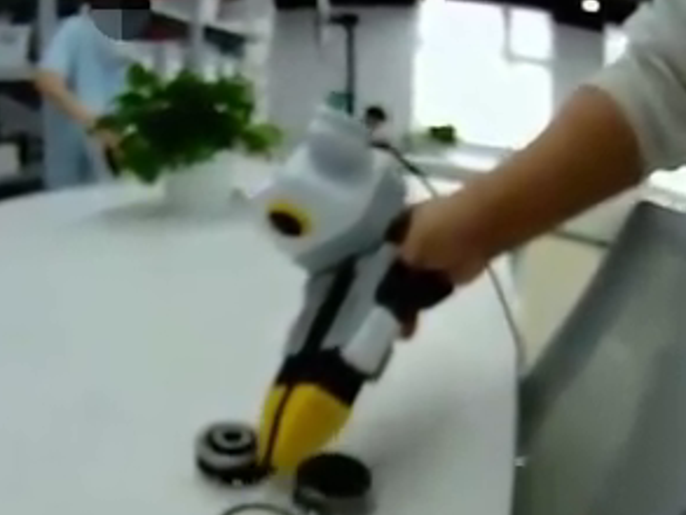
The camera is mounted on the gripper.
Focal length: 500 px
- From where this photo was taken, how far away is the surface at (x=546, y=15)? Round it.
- It's 467 cm away.
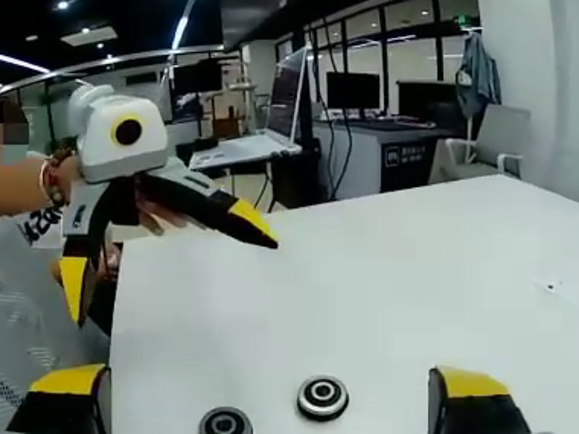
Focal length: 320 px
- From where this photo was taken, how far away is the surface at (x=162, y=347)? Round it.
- It's 32 cm away.
